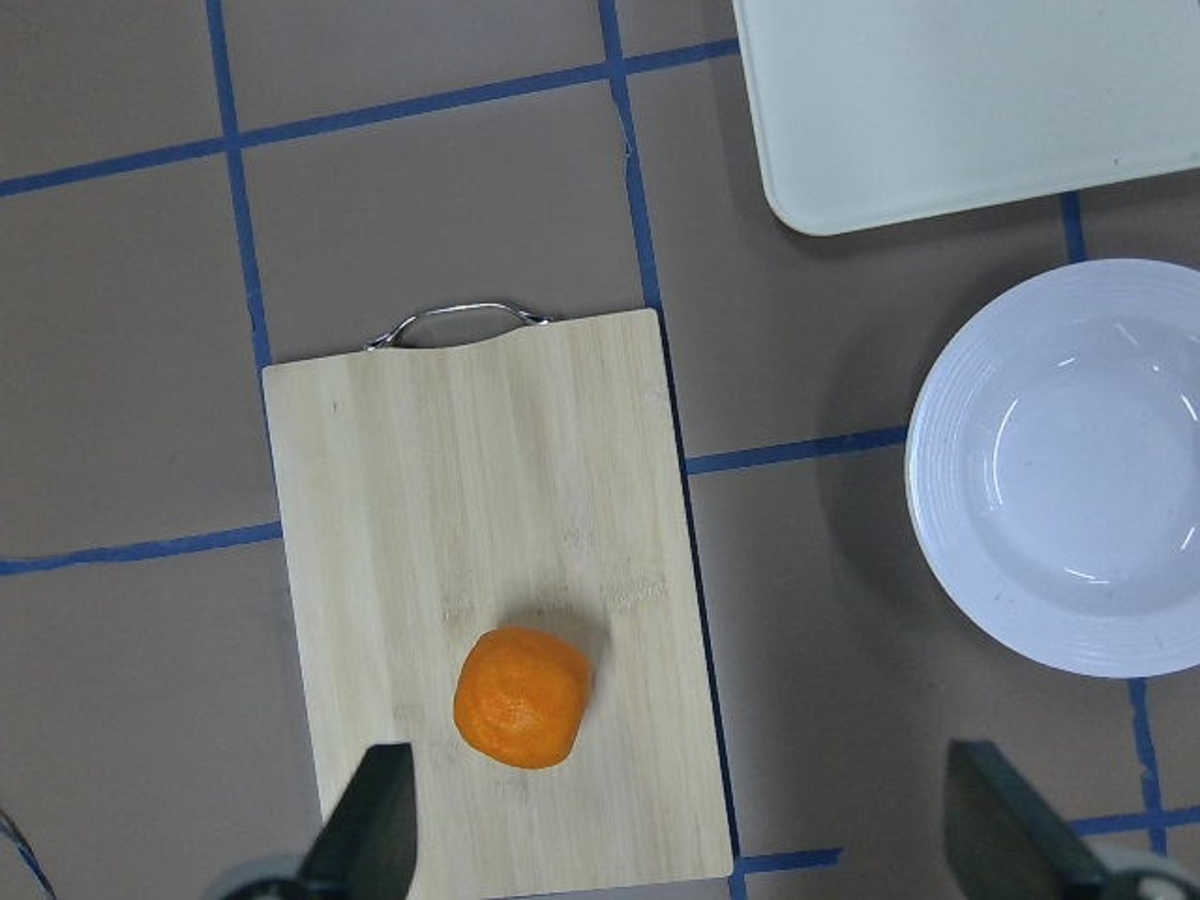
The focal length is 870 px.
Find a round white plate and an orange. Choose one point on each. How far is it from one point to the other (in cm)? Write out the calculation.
Round white plate: at (1052, 464), depth ≈ 48.9 cm
Orange: at (522, 692), depth ≈ 44.6 cm
Gap in the image plane ≈ 31.7 cm
Depth gap = 48.9 - 44.6 = 4.3 cm
Total distance = √(gap in the image plane² + depth gap²) = √(31.7² + 4.3²) = 32.0 cm
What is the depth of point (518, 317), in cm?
52.0
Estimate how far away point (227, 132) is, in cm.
53.5
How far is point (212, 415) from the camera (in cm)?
53.9
